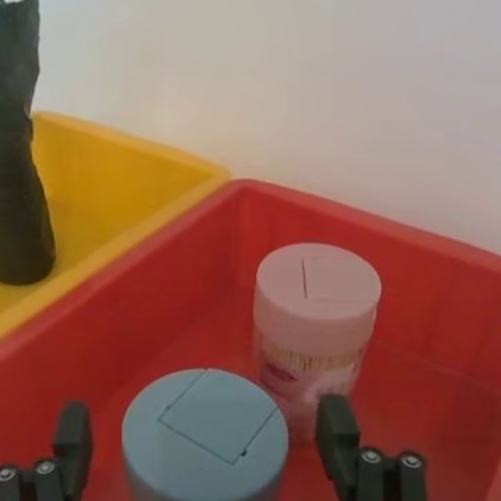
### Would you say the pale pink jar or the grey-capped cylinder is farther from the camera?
The pale pink jar

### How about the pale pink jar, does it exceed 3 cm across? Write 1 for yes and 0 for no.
1

